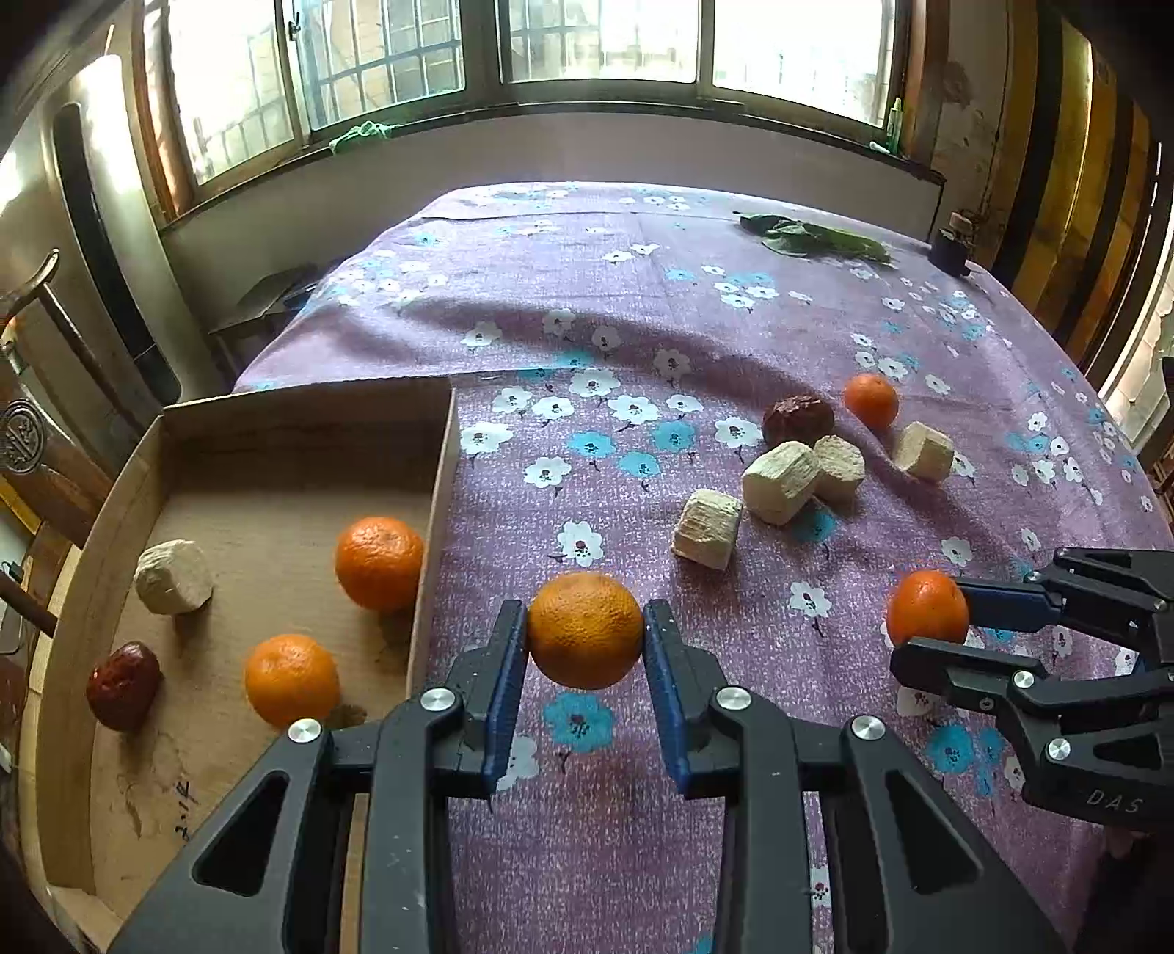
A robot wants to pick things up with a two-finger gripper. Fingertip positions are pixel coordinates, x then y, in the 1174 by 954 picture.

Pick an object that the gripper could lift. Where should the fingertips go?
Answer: [[653, 520], [754, 558]]

